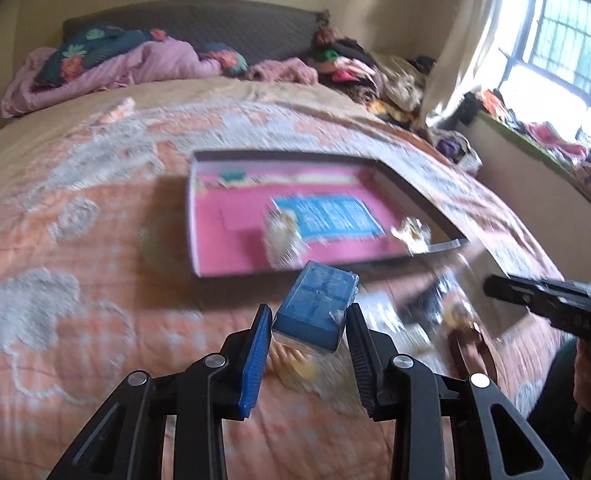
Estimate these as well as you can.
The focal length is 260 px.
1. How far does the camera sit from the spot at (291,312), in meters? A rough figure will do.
About 0.11 meters.
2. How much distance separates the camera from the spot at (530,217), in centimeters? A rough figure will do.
The spot at (530,217) sits about 114 centimeters away.
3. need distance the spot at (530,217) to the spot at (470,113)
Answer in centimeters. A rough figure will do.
About 90 centimeters, straight-line.
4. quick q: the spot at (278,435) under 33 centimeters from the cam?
Yep
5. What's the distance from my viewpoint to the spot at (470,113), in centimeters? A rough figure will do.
Approximately 149 centimeters.
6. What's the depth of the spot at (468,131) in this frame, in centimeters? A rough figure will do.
Roughly 155 centimeters.
